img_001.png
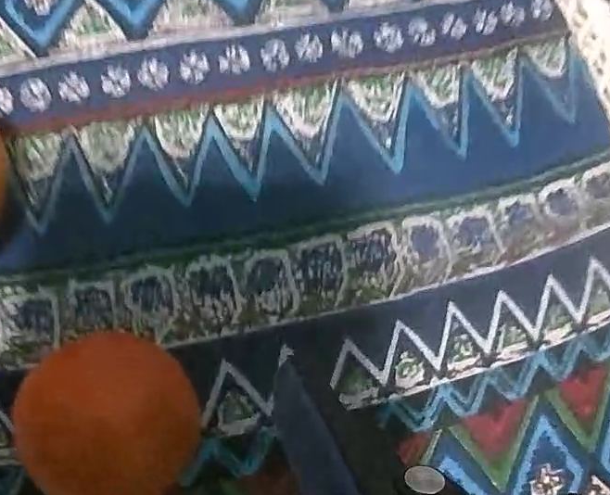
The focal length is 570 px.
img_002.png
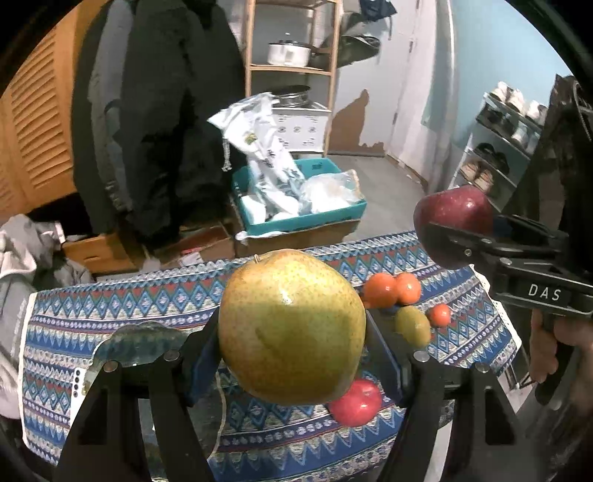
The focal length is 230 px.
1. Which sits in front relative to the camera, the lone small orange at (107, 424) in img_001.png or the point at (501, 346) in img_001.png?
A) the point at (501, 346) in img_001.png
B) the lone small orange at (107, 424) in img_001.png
B
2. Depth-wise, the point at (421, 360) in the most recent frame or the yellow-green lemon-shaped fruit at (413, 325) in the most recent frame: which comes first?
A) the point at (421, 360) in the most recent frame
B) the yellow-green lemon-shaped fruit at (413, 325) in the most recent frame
A
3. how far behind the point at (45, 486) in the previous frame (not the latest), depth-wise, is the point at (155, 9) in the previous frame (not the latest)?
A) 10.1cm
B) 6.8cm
B
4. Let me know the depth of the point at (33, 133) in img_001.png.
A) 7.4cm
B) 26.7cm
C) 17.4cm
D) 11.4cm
C
